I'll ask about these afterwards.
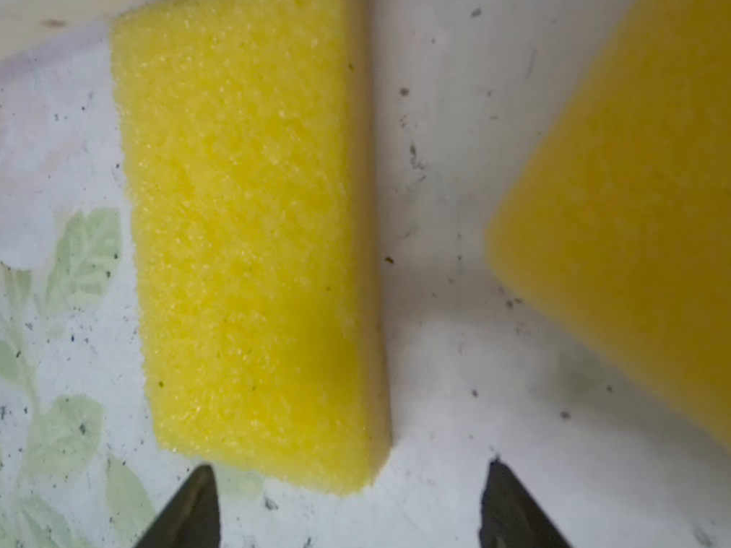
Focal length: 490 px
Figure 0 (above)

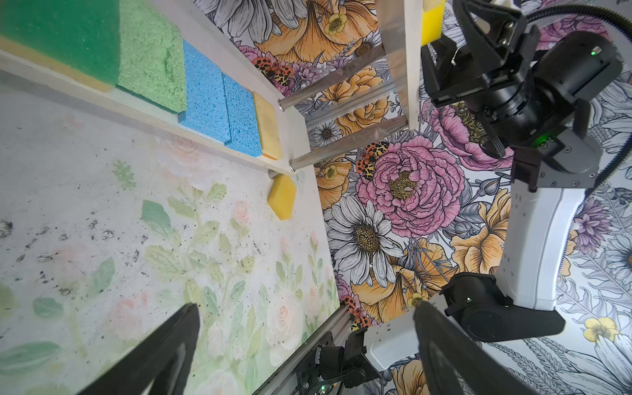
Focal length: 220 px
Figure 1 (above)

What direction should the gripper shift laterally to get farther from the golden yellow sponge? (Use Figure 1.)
Left
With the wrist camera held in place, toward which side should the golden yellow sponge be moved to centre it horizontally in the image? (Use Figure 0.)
Right
